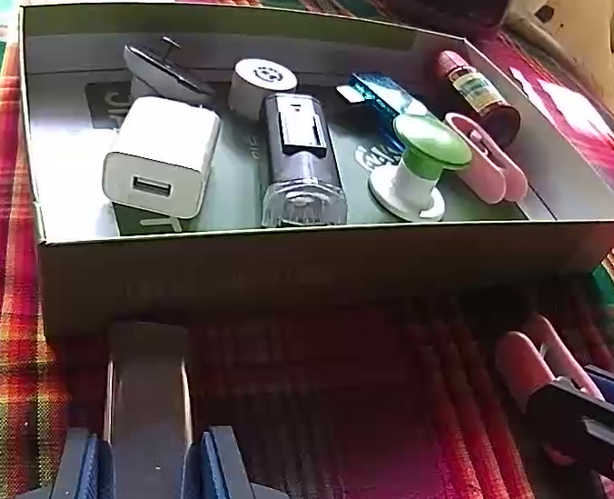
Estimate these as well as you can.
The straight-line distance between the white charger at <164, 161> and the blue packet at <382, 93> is 13.4 cm.
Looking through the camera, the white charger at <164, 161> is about 16.8 cm away.
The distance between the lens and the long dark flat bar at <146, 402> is 11.9 cm.
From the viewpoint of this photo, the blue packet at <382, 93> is 26.2 cm away.
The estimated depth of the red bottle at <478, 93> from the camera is 27.3 cm.
